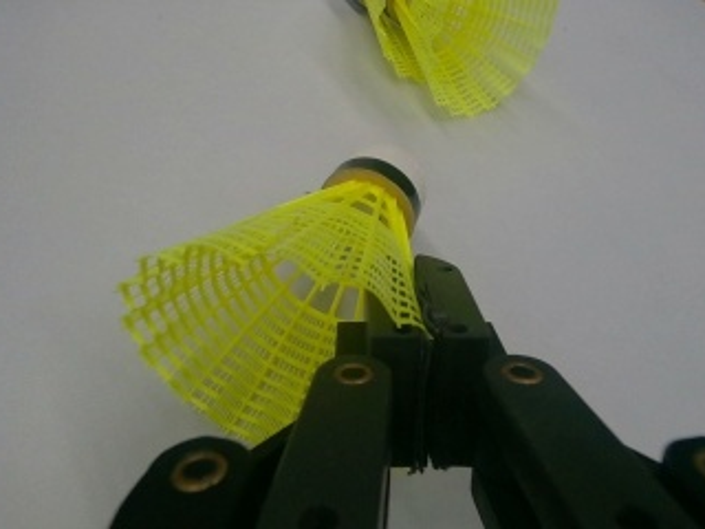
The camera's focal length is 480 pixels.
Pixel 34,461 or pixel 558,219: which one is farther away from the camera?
Pixel 558,219 is the more distant one.
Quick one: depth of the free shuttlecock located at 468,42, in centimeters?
I'd say 21.1 cm.
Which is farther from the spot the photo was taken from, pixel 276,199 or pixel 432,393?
Pixel 276,199.
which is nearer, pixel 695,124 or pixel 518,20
Pixel 518,20.
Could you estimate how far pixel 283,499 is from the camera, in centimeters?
The camera is 4.9 cm from pixel 283,499.
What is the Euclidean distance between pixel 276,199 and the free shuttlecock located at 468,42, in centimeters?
Approximately 12.2 cm.
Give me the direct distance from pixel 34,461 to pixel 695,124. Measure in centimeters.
The distance is about 29.7 cm.
